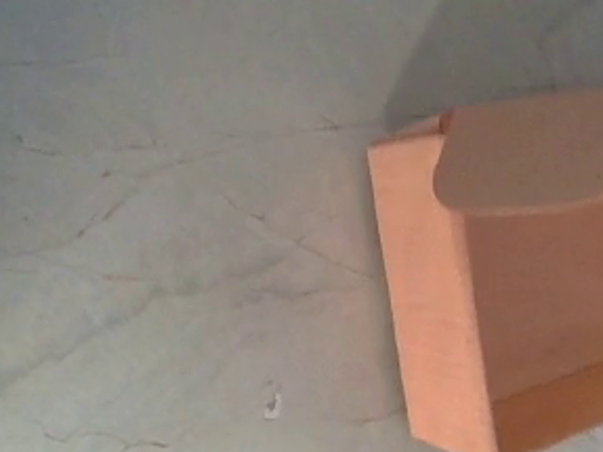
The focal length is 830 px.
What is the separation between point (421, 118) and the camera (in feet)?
0.95

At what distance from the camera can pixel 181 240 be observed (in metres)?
0.25

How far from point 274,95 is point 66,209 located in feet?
0.24

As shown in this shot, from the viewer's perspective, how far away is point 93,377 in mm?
237

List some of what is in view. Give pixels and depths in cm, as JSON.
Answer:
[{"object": "box", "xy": [572, 303], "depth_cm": 32.0}]

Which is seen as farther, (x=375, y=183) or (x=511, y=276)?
(x=511, y=276)

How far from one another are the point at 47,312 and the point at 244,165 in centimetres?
7.4

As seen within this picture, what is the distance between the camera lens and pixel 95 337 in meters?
0.24

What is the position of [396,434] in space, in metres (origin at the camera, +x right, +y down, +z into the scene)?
(0.034, 0.074, 0.285)

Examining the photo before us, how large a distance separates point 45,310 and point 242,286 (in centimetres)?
6.0

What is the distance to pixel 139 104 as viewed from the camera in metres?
0.24

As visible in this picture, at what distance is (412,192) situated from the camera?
0.837 feet

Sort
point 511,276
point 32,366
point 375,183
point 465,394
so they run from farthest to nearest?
point 511,276, point 375,183, point 465,394, point 32,366

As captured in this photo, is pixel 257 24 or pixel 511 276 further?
pixel 511 276

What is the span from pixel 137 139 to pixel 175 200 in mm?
20

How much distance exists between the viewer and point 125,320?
0.791ft

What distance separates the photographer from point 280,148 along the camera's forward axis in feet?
0.87

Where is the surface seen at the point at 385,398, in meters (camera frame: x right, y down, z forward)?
(0.029, 0.060, 0.283)
